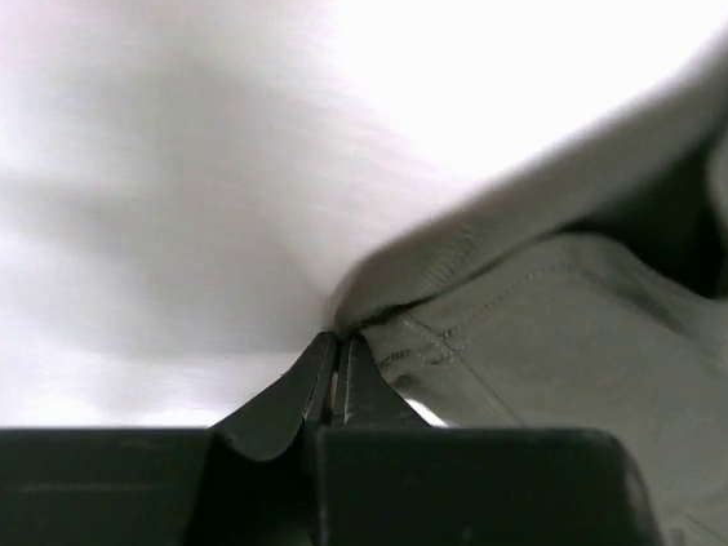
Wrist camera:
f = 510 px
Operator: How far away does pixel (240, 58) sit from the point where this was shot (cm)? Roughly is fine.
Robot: About 9 cm.
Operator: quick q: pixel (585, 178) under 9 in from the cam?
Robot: Yes.
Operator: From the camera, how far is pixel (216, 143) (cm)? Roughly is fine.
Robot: About 10 cm.
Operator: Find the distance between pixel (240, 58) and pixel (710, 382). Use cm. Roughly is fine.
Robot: About 19 cm.
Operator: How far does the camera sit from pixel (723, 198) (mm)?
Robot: About 125 mm.
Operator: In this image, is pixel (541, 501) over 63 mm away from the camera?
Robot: No.
